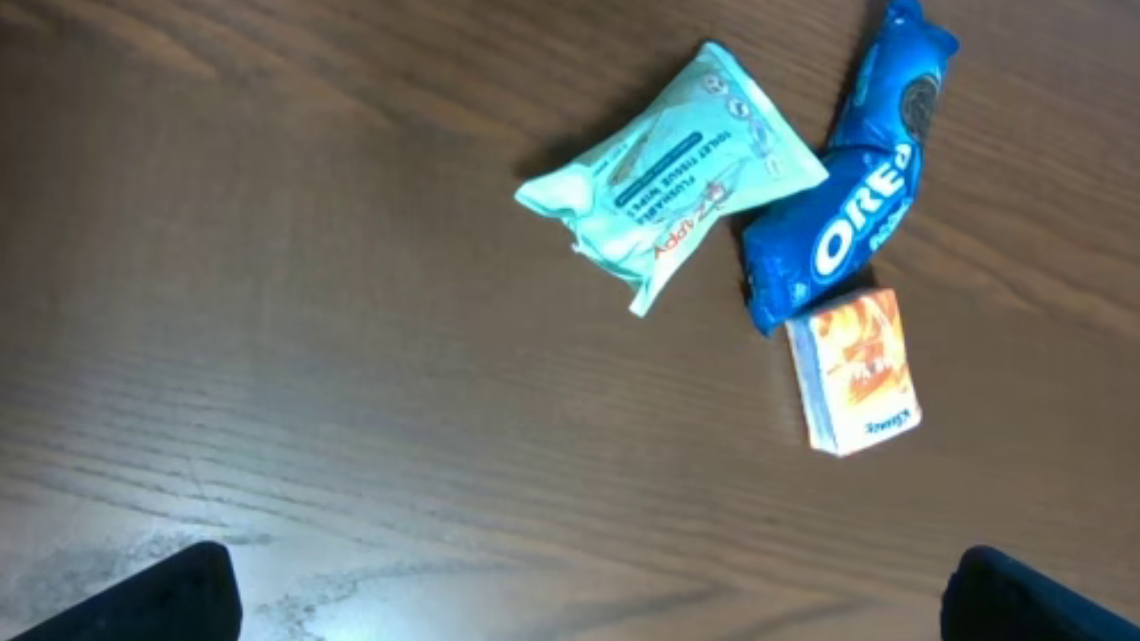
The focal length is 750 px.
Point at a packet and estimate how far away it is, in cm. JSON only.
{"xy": [710, 154], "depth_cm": 31.9}
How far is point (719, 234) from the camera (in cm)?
37.1
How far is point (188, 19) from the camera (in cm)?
29.6
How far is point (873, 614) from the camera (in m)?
0.41
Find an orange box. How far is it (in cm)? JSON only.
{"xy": [848, 346], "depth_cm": 36.1}
